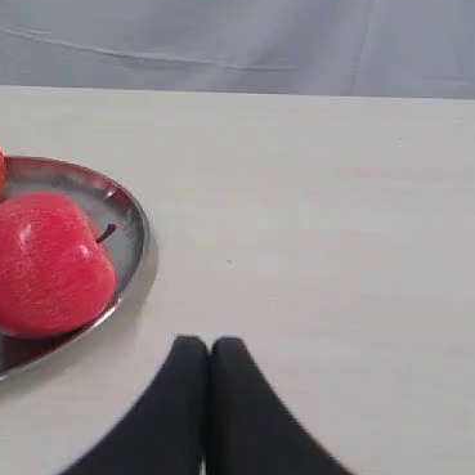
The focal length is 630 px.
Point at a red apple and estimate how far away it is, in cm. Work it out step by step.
Location: (39, 272)
Endpoints: (5, 200), (66, 331)
Span in pixels = sqrt((66 - 5)^2 + (331 - 200)^2) = 145 px
Physical span ≈ 8.2 cm
Depth = focal length * physical span / span in pixels = 630 * 8.2 / 145 = 35.6 cm
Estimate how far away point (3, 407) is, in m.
0.336
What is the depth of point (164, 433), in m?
0.081
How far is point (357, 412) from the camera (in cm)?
32.9
